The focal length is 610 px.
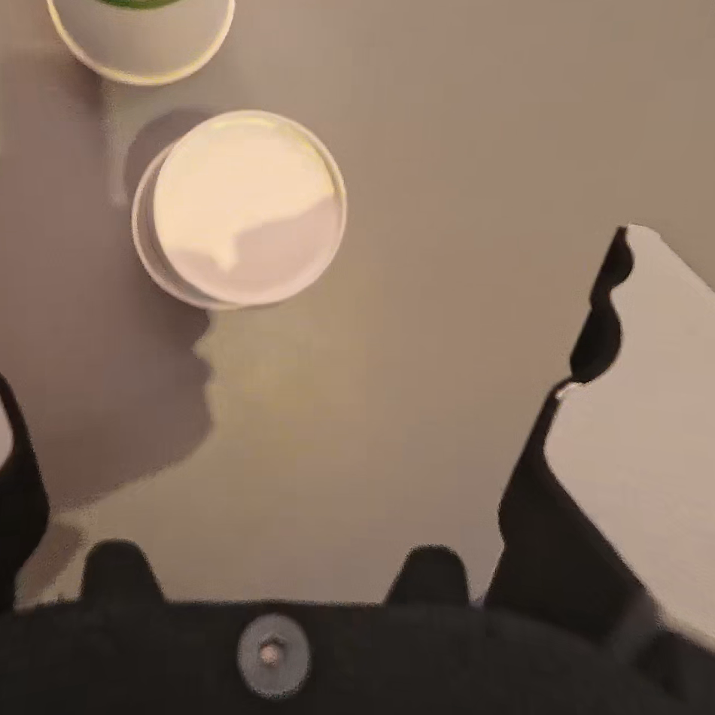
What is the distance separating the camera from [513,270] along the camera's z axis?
340 mm

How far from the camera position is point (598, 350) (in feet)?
0.318

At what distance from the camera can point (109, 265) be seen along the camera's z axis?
276 millimetres

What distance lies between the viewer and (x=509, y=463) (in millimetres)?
360

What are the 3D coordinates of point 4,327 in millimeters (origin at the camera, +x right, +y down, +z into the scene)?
(-166, -16, 267)

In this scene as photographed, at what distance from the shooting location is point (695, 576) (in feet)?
0.229

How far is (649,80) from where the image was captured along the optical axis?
1.124ft

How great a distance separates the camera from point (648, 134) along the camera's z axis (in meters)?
0.349

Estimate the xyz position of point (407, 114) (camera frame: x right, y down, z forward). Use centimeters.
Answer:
(2.5, -13.1, 30.5)

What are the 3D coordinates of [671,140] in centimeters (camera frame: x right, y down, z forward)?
(17.7, -12.9, 35.4)

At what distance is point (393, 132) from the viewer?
0.305 metres

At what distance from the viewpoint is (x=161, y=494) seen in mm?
306
